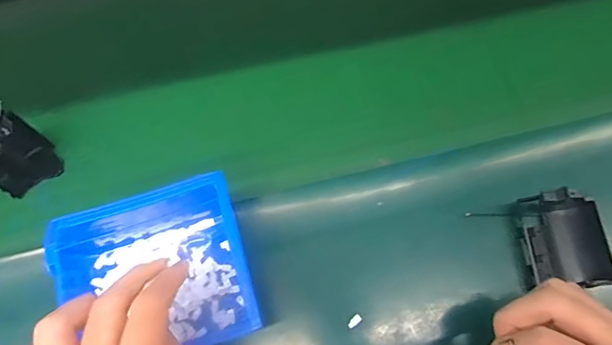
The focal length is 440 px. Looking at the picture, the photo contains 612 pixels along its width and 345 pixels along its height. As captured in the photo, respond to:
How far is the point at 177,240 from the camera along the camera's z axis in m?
0.358

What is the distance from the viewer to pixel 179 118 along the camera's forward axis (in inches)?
18.05

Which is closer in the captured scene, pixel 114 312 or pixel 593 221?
pixel 114 312

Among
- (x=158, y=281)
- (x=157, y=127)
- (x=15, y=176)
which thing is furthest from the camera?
(x=157, y=127)

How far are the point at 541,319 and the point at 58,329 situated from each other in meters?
0.256

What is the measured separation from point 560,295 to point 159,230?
0.284m

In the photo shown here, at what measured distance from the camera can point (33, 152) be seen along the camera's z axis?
1.304 ft

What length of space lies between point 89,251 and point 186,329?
0.097m

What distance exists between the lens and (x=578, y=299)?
254mm

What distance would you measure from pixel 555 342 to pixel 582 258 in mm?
138

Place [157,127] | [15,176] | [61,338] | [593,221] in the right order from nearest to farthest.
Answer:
[61,338] → [593,221] → [15,176] → [157,127]

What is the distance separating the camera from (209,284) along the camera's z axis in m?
0.349

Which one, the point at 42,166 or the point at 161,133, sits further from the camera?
the point at 161,133

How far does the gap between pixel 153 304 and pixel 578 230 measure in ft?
1.014

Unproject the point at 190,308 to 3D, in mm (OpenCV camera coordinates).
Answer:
(-87, 100, 342)

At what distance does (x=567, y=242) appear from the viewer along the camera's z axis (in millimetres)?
345

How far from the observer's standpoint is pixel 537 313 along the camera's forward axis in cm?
25.4

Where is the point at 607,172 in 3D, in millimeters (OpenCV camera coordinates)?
(256, -1, 372)

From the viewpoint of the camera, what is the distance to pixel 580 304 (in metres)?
0.251

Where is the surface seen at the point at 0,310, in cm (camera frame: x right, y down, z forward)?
(-23.3, 10.3, 35.1)

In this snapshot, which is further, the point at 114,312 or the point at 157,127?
the point at 157,127

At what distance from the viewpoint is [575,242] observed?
0.342 meters

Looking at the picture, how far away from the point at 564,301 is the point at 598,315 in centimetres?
1.8
